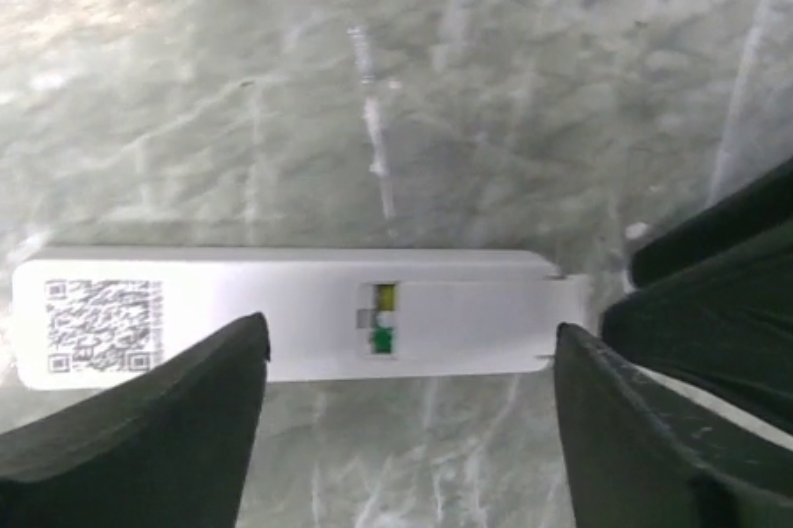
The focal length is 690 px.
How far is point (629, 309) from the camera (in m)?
0.184
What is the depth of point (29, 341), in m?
0.175
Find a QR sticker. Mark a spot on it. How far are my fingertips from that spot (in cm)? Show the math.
Where the fingertips would meet: pixel (409, 335), depth ≈ 14.9 cm
QR sticker: pixel (105, 324), depth ≈ 17.9 cm
Forward = object depth - fingertip depth = 17.9 - 14.9 = 3.0 cm
Right of the fingertips ≈ -8.0 cm
Down from the fingertips ≈ 0.1 cm
Distance = √(forward² + right² + down²) = √(3.0² + (-8.0)² + 0.1²) = 8.5 cm
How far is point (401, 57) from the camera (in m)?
0.206
